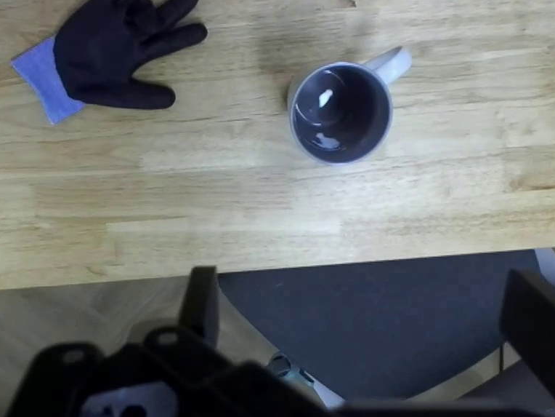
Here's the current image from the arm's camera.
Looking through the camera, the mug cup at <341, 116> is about 555 mm away.
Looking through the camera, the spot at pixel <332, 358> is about 927 mm away.
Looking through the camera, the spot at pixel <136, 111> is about 552 mm away.
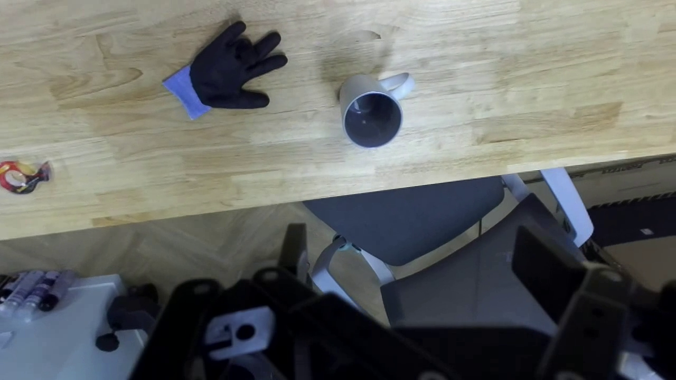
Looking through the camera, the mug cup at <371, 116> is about 638 mm away.
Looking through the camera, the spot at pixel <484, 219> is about 1578 mm away.
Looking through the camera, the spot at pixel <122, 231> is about 1540 mm away.
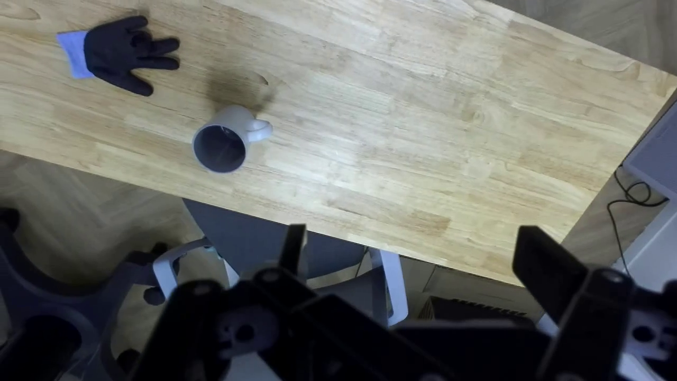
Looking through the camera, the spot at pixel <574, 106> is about 705 mm away.
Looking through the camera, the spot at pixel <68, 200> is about 1582 mm away.
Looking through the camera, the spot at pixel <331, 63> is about 663 mm away.
